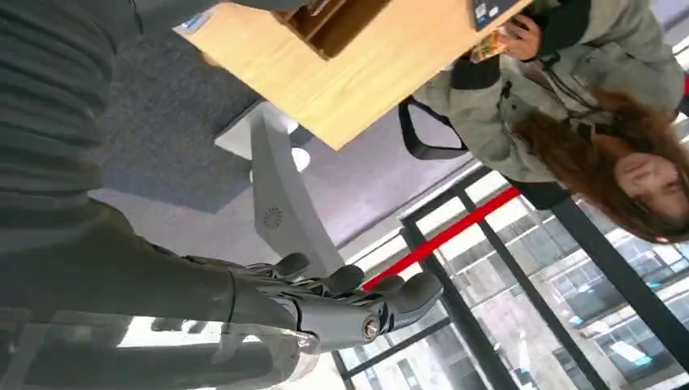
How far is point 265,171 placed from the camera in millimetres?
1484

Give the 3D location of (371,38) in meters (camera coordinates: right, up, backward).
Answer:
(0.042, 0.246, -0.542)

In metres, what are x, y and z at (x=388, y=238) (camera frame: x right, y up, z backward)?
(0.443, -0.407, -3.528)

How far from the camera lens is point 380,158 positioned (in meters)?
2.415

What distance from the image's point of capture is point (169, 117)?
148.4 centimetres

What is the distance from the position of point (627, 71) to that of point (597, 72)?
5.8 cm

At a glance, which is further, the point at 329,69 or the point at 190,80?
the point at 190,80

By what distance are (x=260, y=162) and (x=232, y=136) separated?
0.864ft

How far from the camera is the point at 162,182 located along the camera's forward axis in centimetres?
181.0

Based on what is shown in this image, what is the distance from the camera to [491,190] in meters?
3.173

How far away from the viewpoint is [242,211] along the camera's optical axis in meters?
2.368

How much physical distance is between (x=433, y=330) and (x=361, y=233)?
111.7cm

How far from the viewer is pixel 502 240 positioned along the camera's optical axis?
2.903m

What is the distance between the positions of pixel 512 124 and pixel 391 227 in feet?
8.482

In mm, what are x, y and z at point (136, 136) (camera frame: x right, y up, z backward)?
(-892, 265, -1494)

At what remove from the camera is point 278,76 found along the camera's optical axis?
52.6 centimetres

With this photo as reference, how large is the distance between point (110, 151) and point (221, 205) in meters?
0.764

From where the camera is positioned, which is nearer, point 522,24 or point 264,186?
point 522,24

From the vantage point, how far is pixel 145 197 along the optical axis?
1.849 m

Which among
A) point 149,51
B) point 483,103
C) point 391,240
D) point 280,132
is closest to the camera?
point 483,103

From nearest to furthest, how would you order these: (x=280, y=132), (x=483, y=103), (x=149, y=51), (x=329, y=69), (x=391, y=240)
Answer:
(x=329, y=69), (x=483, y=103), (x=149, y=51), (x=280, y=132), (x=391, y=240)

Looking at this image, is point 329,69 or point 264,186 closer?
point 329,69

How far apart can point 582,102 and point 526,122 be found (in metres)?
0.128
